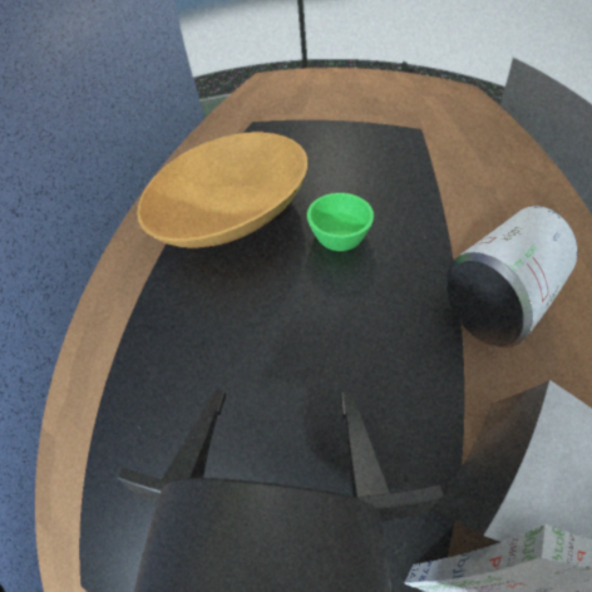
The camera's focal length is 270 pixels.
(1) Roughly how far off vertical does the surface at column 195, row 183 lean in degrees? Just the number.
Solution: 56
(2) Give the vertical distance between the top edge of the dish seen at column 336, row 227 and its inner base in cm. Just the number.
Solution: 1.9
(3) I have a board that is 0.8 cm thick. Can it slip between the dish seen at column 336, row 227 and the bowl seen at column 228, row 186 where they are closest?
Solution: yes
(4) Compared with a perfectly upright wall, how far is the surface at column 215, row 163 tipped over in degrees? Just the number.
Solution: 47
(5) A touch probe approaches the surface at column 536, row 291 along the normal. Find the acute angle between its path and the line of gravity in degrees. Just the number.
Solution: 32
